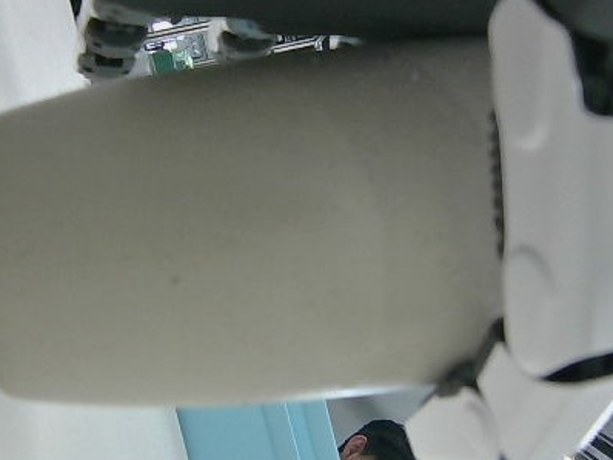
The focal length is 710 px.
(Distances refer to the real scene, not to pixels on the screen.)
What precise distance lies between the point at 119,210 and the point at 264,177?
1.09 inches

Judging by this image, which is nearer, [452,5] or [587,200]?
[587,200]

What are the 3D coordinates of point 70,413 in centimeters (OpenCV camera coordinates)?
(-8.1, 6.3, 24.3)

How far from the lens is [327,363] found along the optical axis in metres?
0.14

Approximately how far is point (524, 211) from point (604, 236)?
0.01m

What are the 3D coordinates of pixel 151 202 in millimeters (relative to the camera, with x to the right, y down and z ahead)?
(-29, -5, 132)

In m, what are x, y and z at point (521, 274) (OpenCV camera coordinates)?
(0.029, 0.006, 0.097)

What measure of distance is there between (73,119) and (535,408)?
0.10m

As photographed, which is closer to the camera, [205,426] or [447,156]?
[447,156]

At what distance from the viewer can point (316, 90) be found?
142 mm

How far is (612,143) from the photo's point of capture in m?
0.08

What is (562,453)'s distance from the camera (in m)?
0.12

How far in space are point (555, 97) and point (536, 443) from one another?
0.06 meters

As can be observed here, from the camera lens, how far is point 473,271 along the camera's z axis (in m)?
0.13

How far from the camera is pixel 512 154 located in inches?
3.64

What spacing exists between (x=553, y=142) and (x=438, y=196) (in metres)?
0.05

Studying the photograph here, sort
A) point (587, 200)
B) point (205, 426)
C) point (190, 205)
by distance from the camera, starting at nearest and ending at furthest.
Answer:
1. point (587, 200)
2. point (190, 205)
3. point (205, 426)

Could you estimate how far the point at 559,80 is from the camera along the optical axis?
3.26 inches

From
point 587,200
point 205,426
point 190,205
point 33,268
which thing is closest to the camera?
point 587,200

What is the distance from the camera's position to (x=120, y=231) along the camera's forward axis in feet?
0.40

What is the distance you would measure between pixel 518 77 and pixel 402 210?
0.05 meters

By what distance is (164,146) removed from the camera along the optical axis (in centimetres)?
13.7
